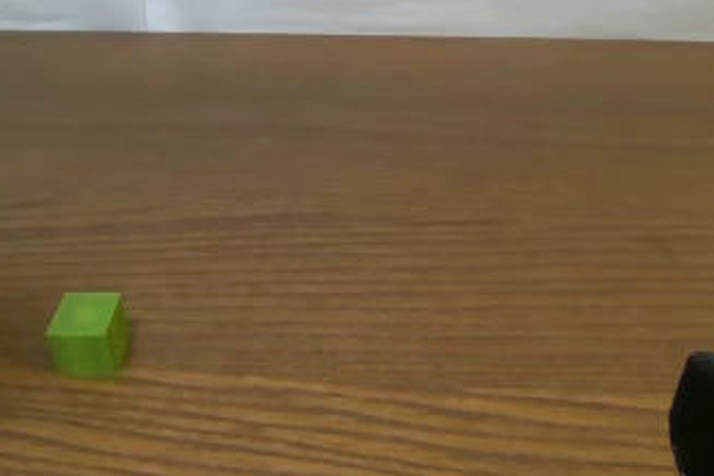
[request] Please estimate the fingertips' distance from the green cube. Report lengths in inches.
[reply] 9.1
